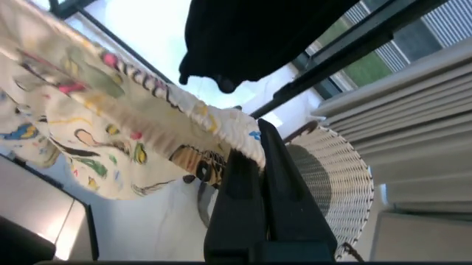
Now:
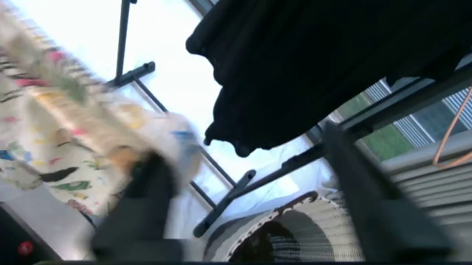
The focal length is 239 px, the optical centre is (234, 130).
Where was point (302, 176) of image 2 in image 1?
[290, 107]
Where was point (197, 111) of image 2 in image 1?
[166, 45]
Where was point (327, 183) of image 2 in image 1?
[316, 111]
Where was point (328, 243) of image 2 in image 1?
[324, 171]
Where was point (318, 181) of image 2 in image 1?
[306, 110]
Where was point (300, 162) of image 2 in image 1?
[296, 89]
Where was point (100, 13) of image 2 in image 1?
out of view
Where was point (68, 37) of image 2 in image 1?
out of view
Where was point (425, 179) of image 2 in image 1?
[418, 96]
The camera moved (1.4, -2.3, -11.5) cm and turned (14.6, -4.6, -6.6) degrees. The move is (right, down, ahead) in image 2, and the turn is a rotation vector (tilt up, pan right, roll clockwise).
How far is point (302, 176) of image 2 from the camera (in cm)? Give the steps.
In image 1: (290, 107)
Lens distortion: small
Without the rotation = (290, 107) rotated by (-14.6, 4.6, 6.6) degrees = (310, 176)
Parallax in x = 310 − 302 = 8 px, too small to triangulate
Estimated depth ≈ 143.0 cm
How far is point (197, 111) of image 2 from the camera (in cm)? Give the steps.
In image 1: (166, 45)
Lens distortion: small
Without the rotation = (166, 45) rotated by (-14.6, 4.6, 6.6) degrees = (196, 104)
Parallax in y = 104 − 111 = -7 px, too small to triangulate
Estimated depth ≈ 122.0 cm
